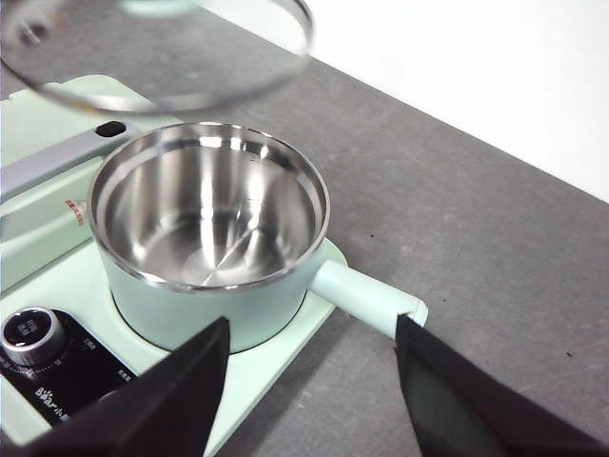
the pot at (207, 213) lateral offset from the gripper axis: 0.088 m to the left.
forward reach from the fingertips to the knob at (32, 337): 0.121 m.
the knob at (32, 337) horizontal offset from tool tip: 0.175 m to the left.
the pot at (207, 213) depth along approach from the fingertips: 0.236 m.
